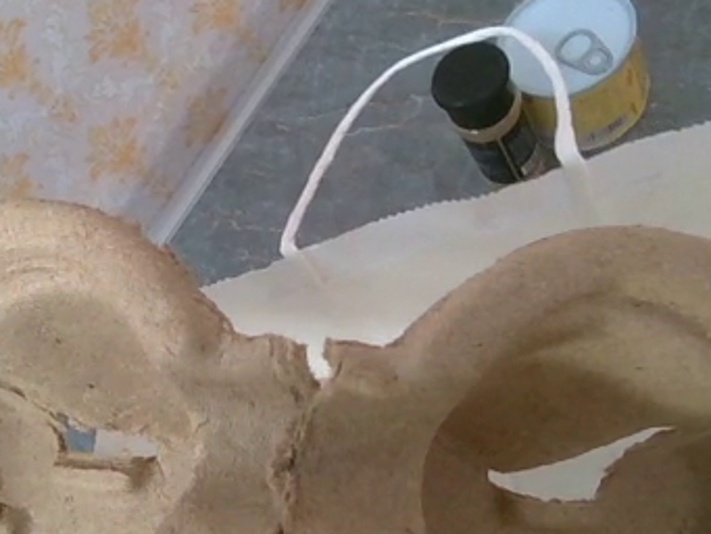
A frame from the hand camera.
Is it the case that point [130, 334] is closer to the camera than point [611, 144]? yes
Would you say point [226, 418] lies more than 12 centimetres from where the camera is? no
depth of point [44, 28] 55.7 centimetres
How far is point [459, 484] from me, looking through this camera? 10.7 centimetres
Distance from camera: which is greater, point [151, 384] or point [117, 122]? point [117, 122]
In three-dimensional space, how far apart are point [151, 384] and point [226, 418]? 2.0 centimetres
